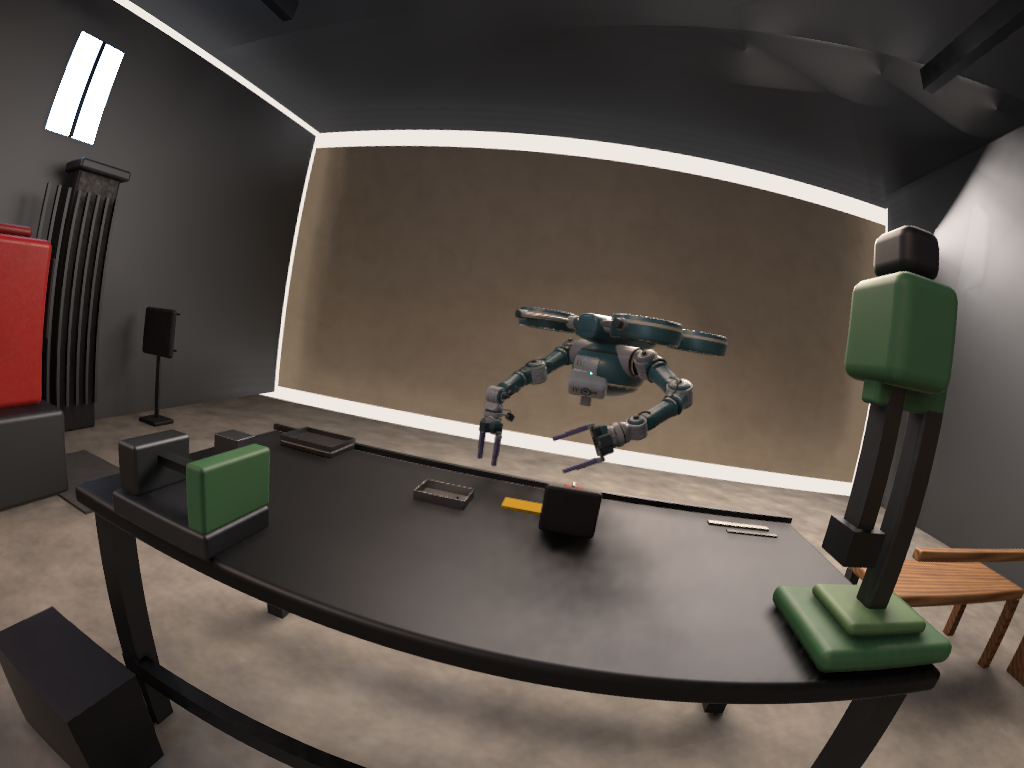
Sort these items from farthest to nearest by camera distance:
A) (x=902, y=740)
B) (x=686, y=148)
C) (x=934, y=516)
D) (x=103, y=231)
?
(x=686, y=148) > (x=934, y=516) > (x=103, y=231) > (x=902, y=740)

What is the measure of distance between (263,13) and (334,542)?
17.025 feet

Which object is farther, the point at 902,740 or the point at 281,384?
the point at 281,384

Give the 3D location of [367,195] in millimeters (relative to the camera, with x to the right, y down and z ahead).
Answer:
(-2216, -2890, 6725)

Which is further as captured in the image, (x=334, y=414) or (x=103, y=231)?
(x=334, y=414)

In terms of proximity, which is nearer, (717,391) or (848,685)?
(848,685)

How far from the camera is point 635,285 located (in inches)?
245.35

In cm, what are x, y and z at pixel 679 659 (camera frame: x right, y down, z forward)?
(28.6, 47.0, 68.9)

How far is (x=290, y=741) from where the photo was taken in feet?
2.754

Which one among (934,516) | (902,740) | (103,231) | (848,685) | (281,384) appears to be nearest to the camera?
(848,685)

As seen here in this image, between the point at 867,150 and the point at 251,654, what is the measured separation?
23.152 ft

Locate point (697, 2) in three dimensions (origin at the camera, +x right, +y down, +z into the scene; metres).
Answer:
(1.502, -3.090, 2.803)

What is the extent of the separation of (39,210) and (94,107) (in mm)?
1063

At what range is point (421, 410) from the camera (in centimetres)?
682.6

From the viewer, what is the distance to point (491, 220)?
21.216ft

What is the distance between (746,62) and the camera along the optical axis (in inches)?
135.27

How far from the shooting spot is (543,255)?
639.4 cm

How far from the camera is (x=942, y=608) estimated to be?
208.0 cm

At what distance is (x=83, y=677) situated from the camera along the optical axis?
686mm

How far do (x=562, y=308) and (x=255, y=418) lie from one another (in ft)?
13.628

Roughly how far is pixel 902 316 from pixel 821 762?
0.978m

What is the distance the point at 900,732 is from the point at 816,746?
0.465 metres

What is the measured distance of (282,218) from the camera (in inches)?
238.07
